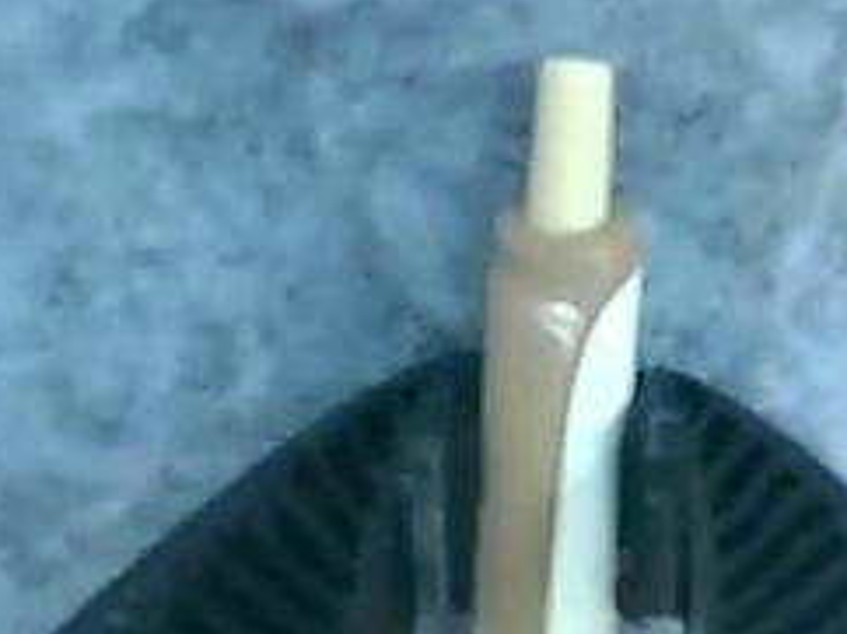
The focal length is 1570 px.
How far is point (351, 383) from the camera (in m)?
0.130
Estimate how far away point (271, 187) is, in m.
0.127
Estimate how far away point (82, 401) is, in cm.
12.8
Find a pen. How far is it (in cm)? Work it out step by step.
Location: (554, 281)
Opposite edges: (480, 498), (616, 507)
Size in pixels = √((616 − 480)² + (507 − 498)²) = 136 px
Real size ≈ 1.0 cm
Depth = focal length × real size ÷ size in pixels = 1570 × 1.0 ÷ 136 = 11.5 cm
